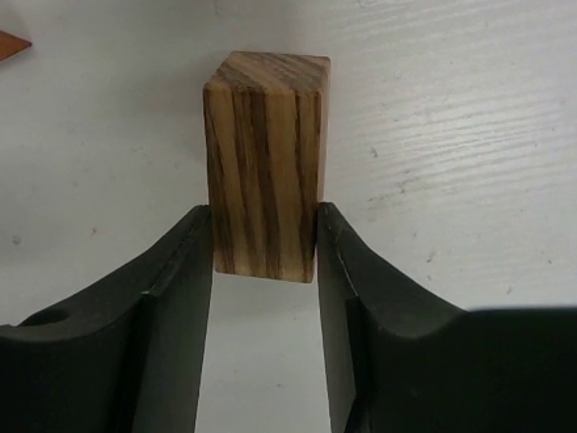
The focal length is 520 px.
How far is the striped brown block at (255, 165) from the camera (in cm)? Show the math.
Actual size: about 3.1 cm
Edges: (208, 163), (323, 169)
Apparent size = sqrt((323 - 208)^2 + (169 - 163)^2) = 115 px
Distance from the camera = focal length * actual size / apparent size = 520 * 3.1 / 115 = 14.0 cm
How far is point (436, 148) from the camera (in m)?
0.186
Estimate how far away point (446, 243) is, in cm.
20.3
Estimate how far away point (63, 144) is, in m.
0.188
